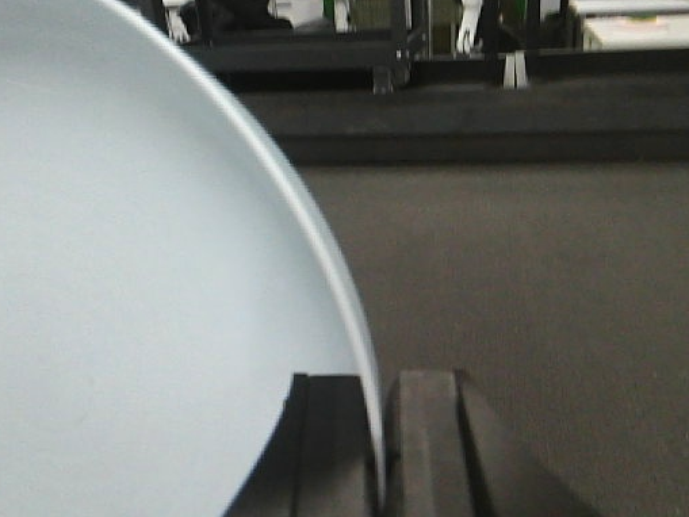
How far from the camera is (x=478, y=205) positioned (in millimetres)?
821

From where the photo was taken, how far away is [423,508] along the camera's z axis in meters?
0.080

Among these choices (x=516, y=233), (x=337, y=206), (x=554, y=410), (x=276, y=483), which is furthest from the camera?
(x=337, y=206)

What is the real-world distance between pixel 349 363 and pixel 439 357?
399 millimetres

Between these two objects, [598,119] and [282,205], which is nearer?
[282,205]

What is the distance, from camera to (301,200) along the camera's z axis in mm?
107

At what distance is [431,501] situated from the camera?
0.081 m

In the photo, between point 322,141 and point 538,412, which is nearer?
point 538,412

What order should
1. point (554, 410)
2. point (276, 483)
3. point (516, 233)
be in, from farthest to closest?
point (516, 233) → point (554, 410) → point (276, 483)

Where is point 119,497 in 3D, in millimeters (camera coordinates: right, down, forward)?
(-52, 56, 162)

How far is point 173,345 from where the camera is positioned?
15.5 cm

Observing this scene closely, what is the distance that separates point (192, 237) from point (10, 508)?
8.5 centimetres

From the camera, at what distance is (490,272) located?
0.651m

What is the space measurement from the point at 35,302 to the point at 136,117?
0.176 feet

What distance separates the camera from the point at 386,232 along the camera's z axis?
765mm

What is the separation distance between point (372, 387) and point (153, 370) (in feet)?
0.245

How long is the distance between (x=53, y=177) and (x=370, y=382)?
0.094 m

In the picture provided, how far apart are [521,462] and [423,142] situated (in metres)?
0.898

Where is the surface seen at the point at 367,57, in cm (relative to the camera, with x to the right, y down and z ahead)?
(5.6, -49.2, 161.8)

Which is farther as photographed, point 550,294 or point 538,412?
point 550,294

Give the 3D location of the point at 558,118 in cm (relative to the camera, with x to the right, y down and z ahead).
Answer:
(29.0, -19.1, 89.3)

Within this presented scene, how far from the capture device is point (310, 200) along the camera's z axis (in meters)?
0.109

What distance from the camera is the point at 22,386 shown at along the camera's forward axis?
16.7 centimetres
